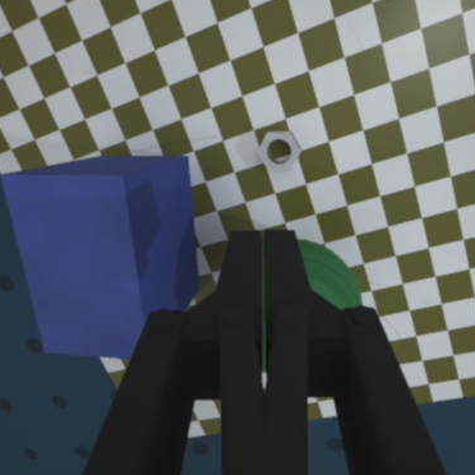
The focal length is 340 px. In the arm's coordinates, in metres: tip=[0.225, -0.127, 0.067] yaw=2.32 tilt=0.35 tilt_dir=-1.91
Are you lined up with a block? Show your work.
Block: at (104, 248)
Where the gripper would land: (288, 196)
Offset right in the image ~ -0.068 m
Offset up in the image ~ -0.008 m
Image right, in the arm's axes = (cos(yaw), sin(yaw)) = (cos(2.32), sin(2.32)) = (-0.681, 0.732)
Image up, in the arm's axes = (-sin(yaw), cos(yaw)) = (-0.732, -0.681)
Move = offset right * image right + offset up * image up = -0.068 * (-0.681, 0.732) + (-0.008) * (-0.732, -0.681) = (0.052, -0.044) m
Target = tip + move = (0.225, -0.127) + (0.052, -0.044) = (0.277, -0.171) m
Length of the move = sqrt(0.052**2 + (-0.044)**2) = 0.068 m
Lined up (within 0.02 m)? 0.068 >= 0.02, so no
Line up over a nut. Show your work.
Nut: at (266, 151)
Where the gripper would land: (288, 196)
Offset right in the image ~ -0.010 m
Offset up in the image ~ 0.026 m
Image right, in the arm's axes = (cos(yaw), sin(yaw)) = (cos(2.32), sin(2.32)) = (-0.681, 0.732)
Image up, in the arm's axes = (-sin(yaw), cos(yaw)) = (-0.732, -0.681)
Move = offset right * image right + offset up * image up = -0.010 * (-0.681, 0.732) + 0.026 * (-0.732, -0.681) = (-0.012, -0.025) m
Target = tip + move = (0.225, -0.127) + (-0.012, -0.025) = (0.213, -0.152) m
Length of the move = sqrt((-0.012)**2 + (-0.025)**2) = 0.028 m
Lined up to begin with (within 0.02 m)? 0.028 >= 0.02, so no
